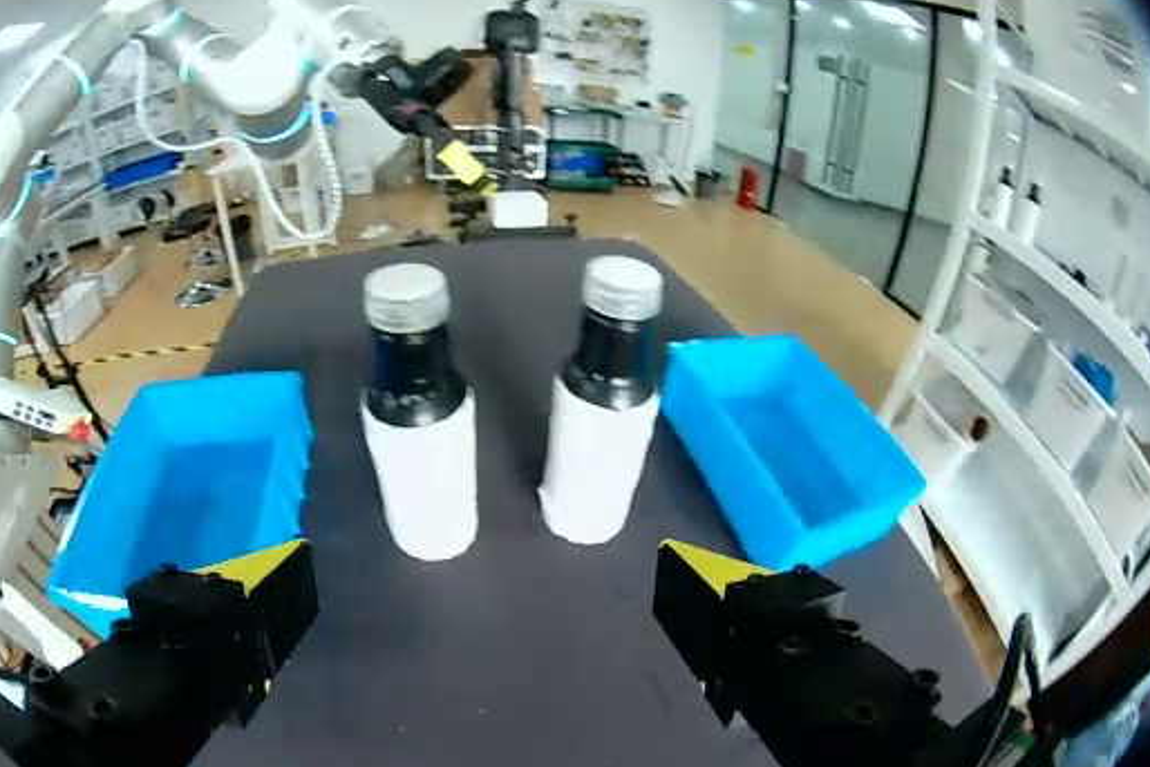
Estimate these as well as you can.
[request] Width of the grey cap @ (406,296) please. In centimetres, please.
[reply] 3.9
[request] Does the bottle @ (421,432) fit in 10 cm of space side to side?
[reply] yes
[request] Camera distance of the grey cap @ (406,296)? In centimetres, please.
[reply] 20.9
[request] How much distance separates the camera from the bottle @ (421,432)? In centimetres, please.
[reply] 23.9
